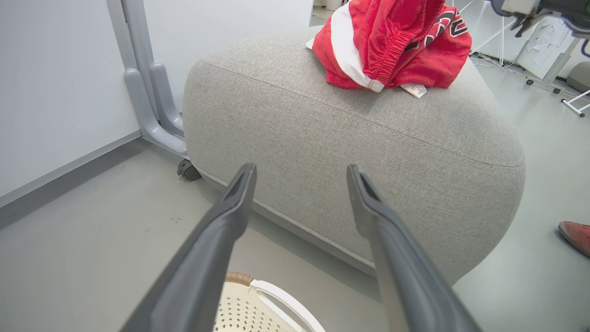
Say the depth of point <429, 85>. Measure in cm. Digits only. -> 30.8
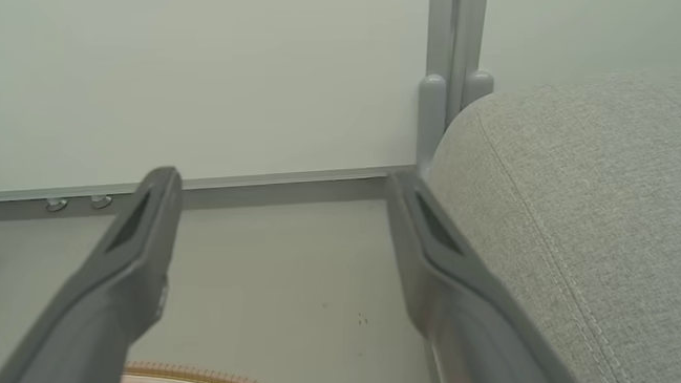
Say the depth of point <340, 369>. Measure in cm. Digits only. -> 64.7
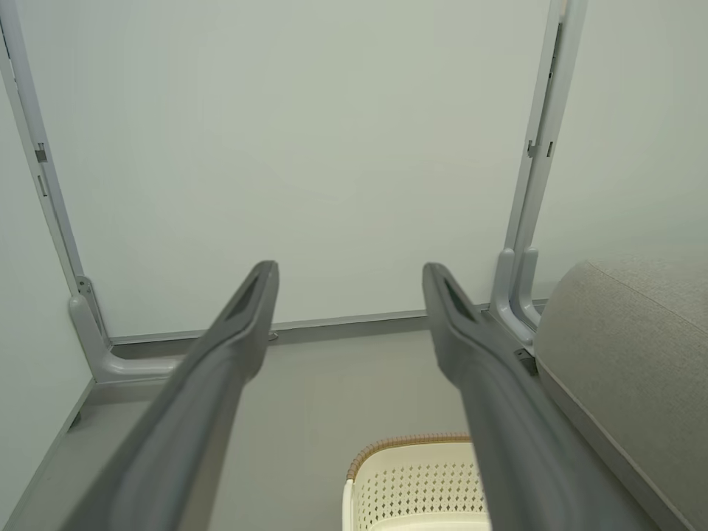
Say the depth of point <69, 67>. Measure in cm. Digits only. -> 55.4
